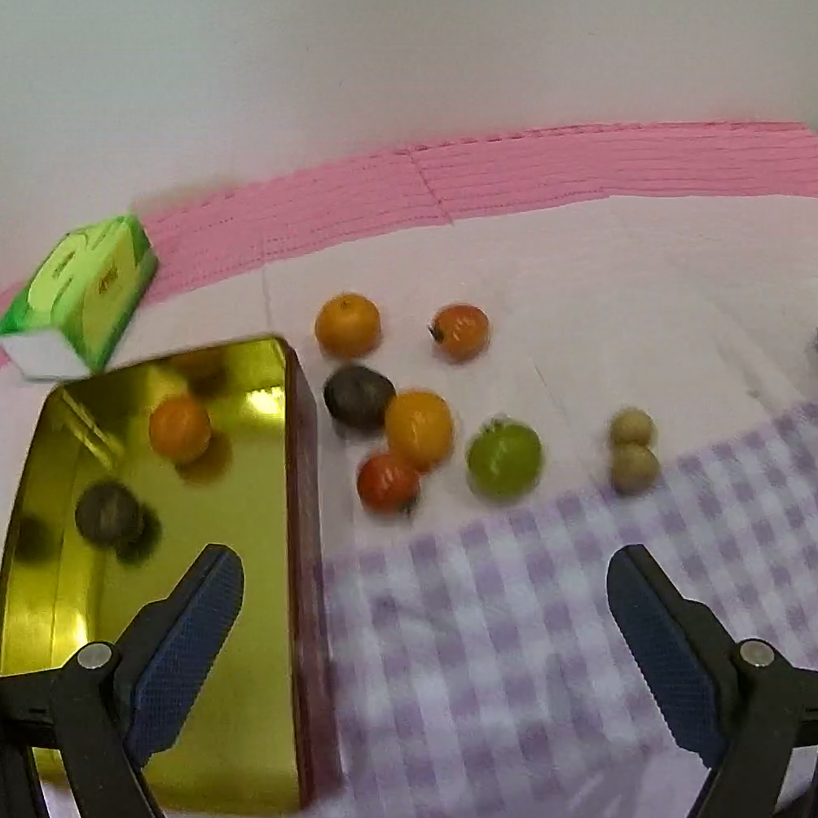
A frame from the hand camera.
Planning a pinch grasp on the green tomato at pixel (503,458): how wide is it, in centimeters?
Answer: 3.7 cm
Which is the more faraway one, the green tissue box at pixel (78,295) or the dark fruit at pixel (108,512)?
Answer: the green tissue box
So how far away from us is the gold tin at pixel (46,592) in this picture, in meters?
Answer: 0.218 m
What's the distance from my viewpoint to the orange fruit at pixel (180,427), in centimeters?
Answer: 25.7 cm
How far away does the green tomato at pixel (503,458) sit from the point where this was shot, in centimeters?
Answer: 23.0 cm
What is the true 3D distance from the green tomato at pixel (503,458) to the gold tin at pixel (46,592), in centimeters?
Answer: 27.2 cm
